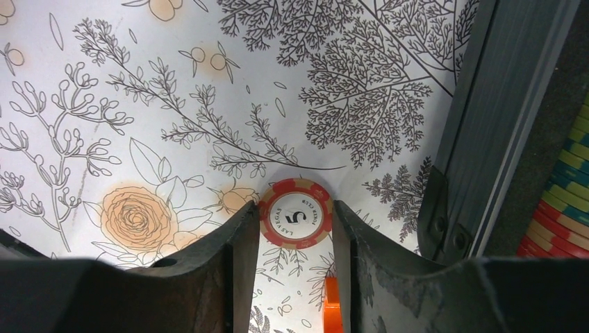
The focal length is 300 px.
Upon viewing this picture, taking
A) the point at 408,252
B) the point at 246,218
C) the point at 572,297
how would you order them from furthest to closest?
1. the point at 246,218
2. the point at 408,252
3. the point at 572,297

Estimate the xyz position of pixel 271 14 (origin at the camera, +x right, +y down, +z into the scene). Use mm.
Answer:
(-10, -64, 123)

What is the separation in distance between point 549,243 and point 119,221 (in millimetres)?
185

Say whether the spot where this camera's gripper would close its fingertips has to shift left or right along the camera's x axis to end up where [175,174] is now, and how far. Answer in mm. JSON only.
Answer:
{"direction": "left", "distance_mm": 60}

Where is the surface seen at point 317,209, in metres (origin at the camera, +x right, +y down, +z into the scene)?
(0.010, 0.020, 0.153)

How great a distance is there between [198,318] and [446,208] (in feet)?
0.332

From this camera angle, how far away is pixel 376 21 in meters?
0.124

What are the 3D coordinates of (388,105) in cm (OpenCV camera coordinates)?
(4.1, -2.9, 13.5)

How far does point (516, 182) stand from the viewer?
9.2cm

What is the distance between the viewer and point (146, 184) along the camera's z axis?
0.150 meters

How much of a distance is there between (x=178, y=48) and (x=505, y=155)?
0.129 meters

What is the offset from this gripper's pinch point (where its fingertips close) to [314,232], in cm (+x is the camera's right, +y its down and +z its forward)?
(1.0, 1.5, 0.9)

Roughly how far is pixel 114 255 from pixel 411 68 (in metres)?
0.181

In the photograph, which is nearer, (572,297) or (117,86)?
(572,297)

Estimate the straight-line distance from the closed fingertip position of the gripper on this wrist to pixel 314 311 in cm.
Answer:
7.2

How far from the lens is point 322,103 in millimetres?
135

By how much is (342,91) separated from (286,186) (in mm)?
53

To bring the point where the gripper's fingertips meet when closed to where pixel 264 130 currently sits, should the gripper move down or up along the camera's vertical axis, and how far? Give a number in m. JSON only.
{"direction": "up", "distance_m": 0.037}

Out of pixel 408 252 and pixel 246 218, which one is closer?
pixel 408 252

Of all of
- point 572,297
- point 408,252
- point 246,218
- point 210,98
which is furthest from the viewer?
point 210,98

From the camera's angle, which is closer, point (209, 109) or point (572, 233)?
point (572, 233)

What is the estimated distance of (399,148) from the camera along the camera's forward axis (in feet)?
0.466

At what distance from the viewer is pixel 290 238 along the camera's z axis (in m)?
0.160

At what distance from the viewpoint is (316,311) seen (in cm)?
17.8

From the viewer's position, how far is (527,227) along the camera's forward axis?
0.098 metres

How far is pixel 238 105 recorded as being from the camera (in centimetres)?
13.6

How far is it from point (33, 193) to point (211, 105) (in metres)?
0.107
